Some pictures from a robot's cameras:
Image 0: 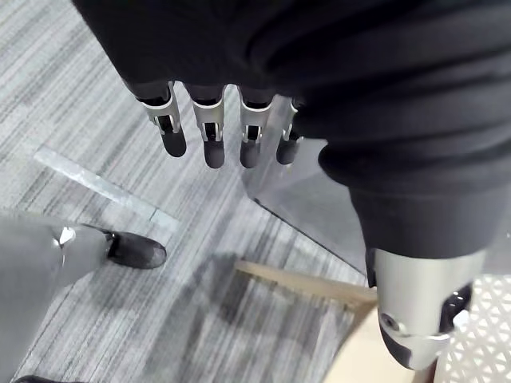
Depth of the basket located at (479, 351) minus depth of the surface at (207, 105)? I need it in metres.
Just about 0.113 m.
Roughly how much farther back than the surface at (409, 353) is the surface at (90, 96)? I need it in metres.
Approximately 0.420 m.
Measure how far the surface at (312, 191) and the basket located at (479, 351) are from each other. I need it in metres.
That's roughly 0.332 m.
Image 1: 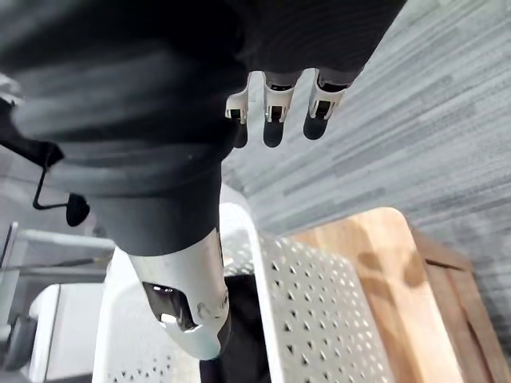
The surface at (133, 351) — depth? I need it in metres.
About 0.276 m.
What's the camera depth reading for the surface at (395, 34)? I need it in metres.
Maybe 0.761 m.
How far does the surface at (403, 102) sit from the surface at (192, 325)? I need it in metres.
Somewhere around 0.836 m.
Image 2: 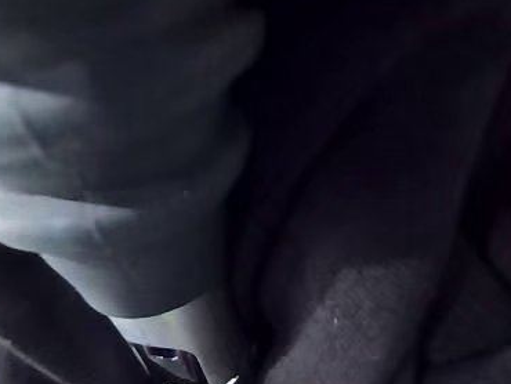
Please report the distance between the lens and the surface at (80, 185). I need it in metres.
Looks like 0.073 m.
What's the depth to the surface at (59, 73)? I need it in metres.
Somewhere near 0.087 m.
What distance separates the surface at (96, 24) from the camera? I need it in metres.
0.085 m.
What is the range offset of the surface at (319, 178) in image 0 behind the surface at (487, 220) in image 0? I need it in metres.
It's 0.376 m deeper.
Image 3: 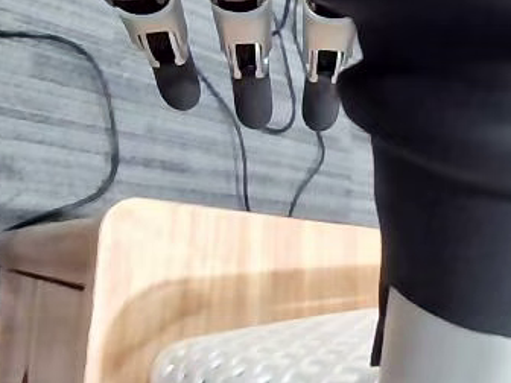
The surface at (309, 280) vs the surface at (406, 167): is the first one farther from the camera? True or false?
true
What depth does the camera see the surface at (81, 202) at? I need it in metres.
I'd say 0.642 m.
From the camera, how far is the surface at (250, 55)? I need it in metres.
It's roughly 0.150 m from the lens.
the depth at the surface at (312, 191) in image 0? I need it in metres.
The surface at (312, 191) in image 0 sits about 0.501 m away.
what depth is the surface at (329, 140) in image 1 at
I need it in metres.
It's 0.863 m away.
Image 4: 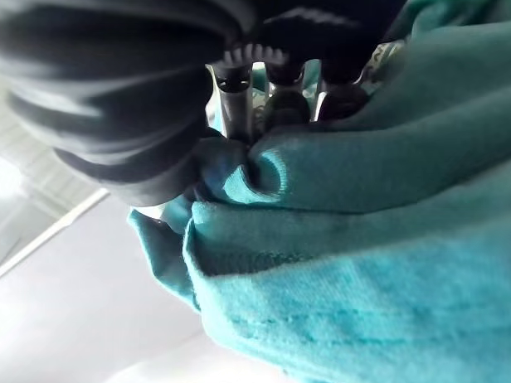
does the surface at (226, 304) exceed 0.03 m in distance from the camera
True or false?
true
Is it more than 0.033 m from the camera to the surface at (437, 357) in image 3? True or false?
true
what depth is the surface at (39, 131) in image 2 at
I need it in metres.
I'd estimate 0.083 m.
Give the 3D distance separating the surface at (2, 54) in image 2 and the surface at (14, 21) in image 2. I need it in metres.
Straight line: 0.007 m.
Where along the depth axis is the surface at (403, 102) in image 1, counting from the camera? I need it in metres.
I'd say 0.700 m.
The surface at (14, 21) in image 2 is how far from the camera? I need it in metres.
It's roughly 0.080 m from the lens.
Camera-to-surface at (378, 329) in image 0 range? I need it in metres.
It's 0.236 m away.
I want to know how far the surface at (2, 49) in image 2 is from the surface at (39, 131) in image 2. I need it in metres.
They're about 0.016 m apart.
